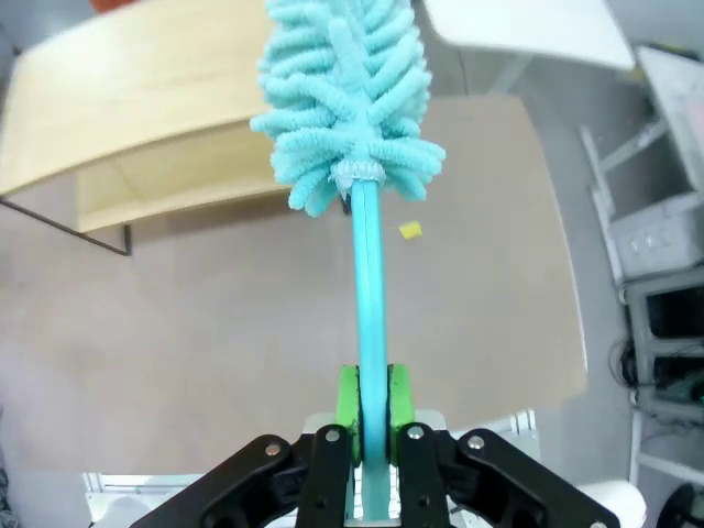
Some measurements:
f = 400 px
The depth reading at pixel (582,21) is 77 centimeters.
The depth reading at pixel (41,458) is 57 centimeters.
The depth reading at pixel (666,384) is 130 centimeters.
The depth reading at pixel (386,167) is 13 centimeters.
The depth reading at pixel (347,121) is 12 centimeters.
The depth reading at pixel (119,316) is 62 centimeters.
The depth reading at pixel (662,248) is 127 centimeters.
